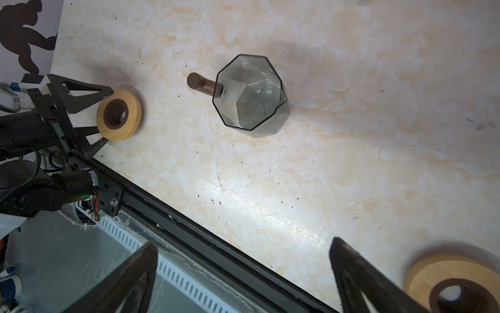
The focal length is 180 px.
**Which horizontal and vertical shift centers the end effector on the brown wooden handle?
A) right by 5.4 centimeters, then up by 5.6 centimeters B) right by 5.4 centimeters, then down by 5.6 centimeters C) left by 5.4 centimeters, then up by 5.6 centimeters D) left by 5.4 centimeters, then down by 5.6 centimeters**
C) left by 5.4 centimeters, then up by 5.6 centimeters

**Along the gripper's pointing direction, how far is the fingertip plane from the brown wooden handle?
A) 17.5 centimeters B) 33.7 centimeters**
A) 17.5 centimeters

